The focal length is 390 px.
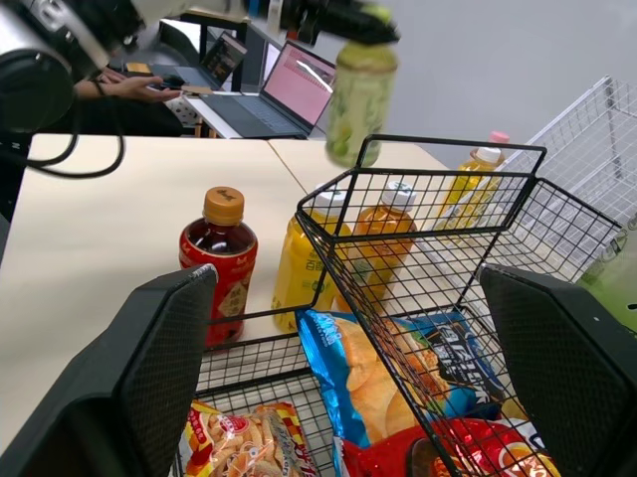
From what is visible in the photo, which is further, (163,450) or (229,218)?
(229,218)

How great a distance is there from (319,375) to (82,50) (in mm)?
293

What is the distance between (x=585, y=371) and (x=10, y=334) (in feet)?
1.386

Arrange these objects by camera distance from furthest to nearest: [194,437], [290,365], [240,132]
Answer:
[240,132] → [290,365] → [194,437]

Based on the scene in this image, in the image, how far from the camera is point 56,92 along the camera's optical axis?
0.851 ft

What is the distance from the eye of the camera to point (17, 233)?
0.427m

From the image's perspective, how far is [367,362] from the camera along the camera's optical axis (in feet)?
1.007

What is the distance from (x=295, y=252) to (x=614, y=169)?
58.9 cm

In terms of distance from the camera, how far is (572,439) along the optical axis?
0.222 ft

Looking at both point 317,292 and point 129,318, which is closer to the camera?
point 129,318

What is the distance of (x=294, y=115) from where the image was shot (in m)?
1.148

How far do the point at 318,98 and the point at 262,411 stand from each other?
3.183 feet

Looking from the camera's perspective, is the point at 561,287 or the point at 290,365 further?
the point at 290,365

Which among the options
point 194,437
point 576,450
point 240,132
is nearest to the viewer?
point 576,450

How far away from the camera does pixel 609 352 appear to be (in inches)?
2.39

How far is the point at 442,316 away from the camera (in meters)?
0.381

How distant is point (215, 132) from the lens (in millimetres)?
1048

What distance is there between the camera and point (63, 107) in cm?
26.9

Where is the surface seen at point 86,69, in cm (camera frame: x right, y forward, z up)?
(-17.2, 28.0, 12.7)

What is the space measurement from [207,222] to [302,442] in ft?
0.604

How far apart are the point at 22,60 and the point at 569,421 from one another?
32.3cm

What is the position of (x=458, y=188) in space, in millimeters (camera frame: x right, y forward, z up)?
(196, 552, 77)

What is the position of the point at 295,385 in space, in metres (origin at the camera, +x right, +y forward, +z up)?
(-0.024, 0.361, -0.133)
